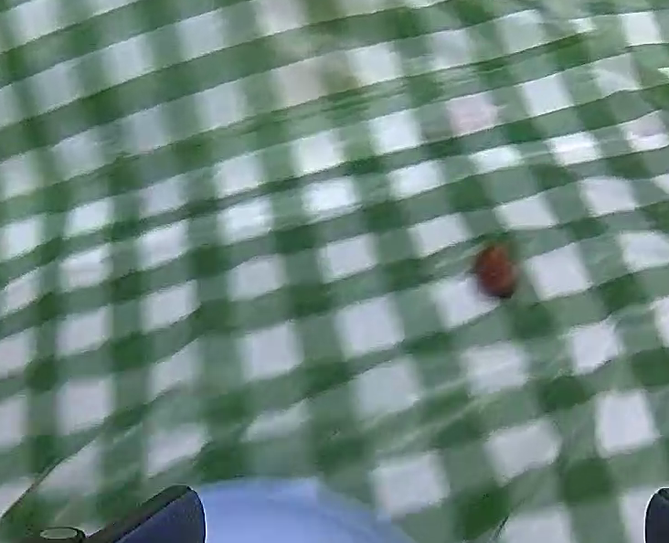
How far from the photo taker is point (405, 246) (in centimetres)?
44.2

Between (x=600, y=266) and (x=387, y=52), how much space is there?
0.24 meters

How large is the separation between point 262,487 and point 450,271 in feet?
0.60

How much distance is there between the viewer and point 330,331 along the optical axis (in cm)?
40.5

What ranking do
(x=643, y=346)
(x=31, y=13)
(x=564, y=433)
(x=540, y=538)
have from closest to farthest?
(x=540, y=538) < (x=564, y=433) < (x=643, y=346) < (x=31, y=13)

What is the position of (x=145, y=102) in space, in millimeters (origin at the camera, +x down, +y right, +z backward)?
(-133, -150, -511)

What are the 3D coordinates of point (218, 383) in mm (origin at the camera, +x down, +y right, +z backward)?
(64, -68, -387)

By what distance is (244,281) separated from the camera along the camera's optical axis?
441 millimetres

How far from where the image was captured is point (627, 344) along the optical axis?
36.4cm

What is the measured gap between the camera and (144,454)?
35.7 cm

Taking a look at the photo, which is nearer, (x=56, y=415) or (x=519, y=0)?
(x=56, y=415)

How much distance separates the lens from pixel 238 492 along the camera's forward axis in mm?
314

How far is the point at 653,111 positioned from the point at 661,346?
0.22m

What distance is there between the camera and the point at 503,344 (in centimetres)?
37.8

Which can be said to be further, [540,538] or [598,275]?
[598,275]

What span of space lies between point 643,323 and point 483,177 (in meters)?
0.16

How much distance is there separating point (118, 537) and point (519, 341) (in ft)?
1.01

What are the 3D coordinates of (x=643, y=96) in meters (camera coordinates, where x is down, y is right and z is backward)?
(-0.144, 0.241, -0.490)

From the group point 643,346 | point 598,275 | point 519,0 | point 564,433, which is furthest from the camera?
point 519,0

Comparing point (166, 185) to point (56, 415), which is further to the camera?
point (166, 185)

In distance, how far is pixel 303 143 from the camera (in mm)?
521

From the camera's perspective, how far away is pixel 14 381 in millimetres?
410

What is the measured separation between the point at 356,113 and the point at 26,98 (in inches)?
10.56
